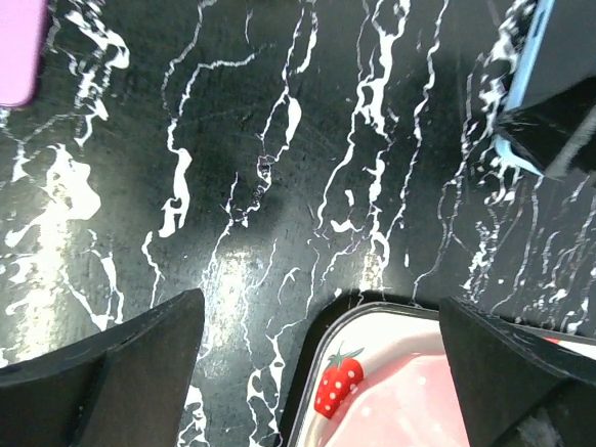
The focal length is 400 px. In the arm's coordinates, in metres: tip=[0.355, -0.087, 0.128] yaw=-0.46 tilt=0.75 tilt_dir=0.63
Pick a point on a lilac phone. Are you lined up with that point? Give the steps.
Lilac phone: at (22, 58)
Where the gripper would land if lowered vertically: (252, 242)
Gap right in the picture ≈ -0.108 m
Gap up in the picture ≈ 0.097 m
Picture right, in the arm's axes = (cos(yaw), sin(yaw)) = (cos(-0.46), sin(-0.46)) = (0.896, -0.444)
Picture up, in the arm's axes = (-sin(yaw), cos(yaw)) = (0.444, 0.896)
Move = gap right × picture right + gap up × picture up = -0.108 × (0.896, -0.444) + 0.097 × (0.444, 0.896) = (-0.054, 0.135) m
Target = tip + move = (0.355, -0.087) + (-0.054, 0.135) = (0.301, 0.048) m
Distance to move = √((-0.054)² + 0.135²) = 0.145 m
Lined up (within 0.02 m)? 0.145 ≥ 0.02, so no
